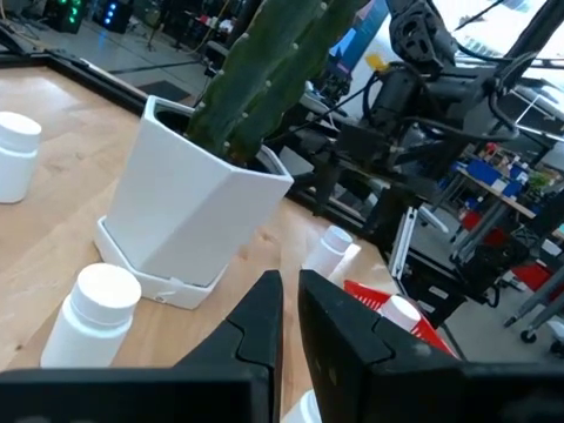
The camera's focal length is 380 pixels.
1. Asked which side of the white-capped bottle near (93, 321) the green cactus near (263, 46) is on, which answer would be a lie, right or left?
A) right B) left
B) left
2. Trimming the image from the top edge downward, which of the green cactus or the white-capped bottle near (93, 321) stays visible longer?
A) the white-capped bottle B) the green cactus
A) the white-capped bottle
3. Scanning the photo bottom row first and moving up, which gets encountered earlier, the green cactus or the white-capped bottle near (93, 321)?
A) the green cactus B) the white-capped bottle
B) the white-capped bottle
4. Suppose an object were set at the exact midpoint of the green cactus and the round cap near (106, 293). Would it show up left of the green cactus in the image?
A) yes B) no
A) yes
